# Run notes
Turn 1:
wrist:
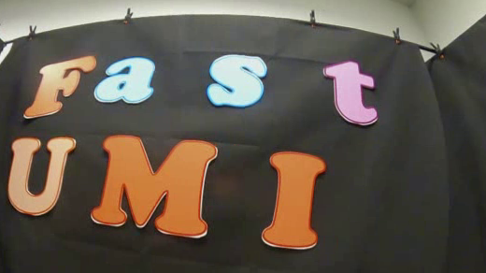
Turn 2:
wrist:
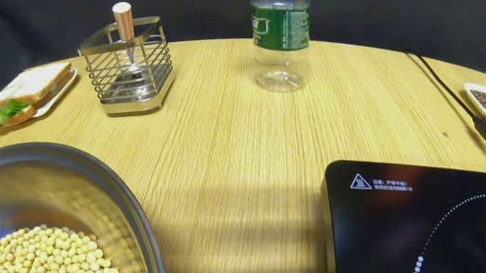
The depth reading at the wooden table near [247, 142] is 0.284 m.
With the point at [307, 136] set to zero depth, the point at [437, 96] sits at 0.090 m.
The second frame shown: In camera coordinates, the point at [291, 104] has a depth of 0.339 m.
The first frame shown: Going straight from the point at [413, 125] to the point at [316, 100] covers 0.326 m.
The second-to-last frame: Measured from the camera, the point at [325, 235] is 0.732 m away.
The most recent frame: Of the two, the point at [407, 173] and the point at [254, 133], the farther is the point at [254, 133].
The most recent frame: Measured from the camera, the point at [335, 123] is 0.310 m away.
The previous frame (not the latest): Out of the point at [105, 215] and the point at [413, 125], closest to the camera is the point at [105, 215].
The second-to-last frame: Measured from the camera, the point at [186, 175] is 0.787 m away.
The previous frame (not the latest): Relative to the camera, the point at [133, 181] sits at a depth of 0.781 m.
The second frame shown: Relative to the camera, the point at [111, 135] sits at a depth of 0.307 m.
